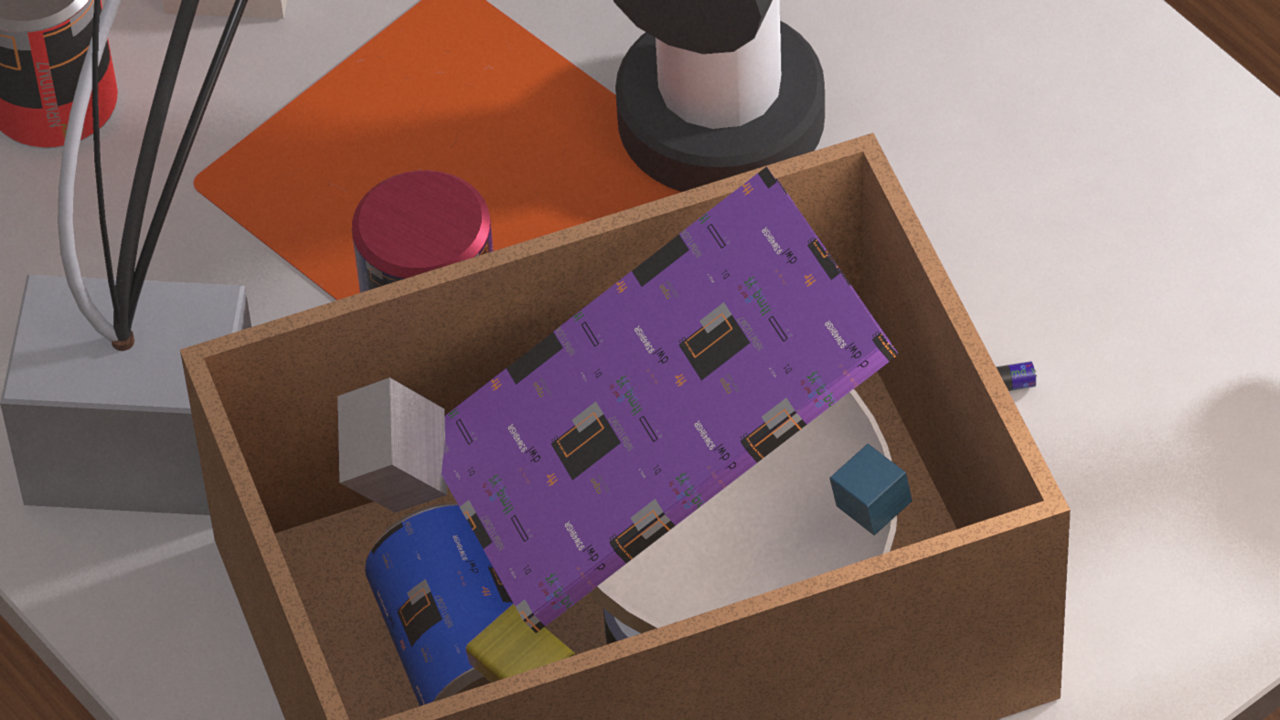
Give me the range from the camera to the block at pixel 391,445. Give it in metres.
2.55
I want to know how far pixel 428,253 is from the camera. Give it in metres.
2.70
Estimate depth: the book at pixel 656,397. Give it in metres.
2.53
